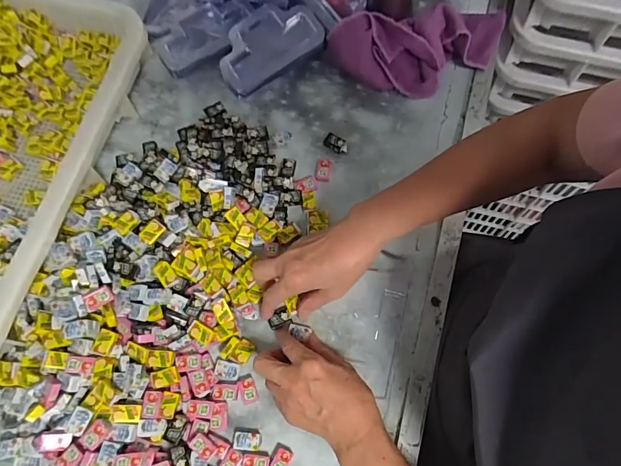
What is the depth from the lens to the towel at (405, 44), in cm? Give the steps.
Edge pixels: (326, 49), (503, 31)
True span parallel to the image plane ≈ 23.8 cm
Span in pixels = √((503 - 326)² + (49 - 31)²) = 178 px
Focal length ≈ 390 px
Depth = focal length × true span / span in pixels = 390 × 23.8 / 178 = 52.1 cm
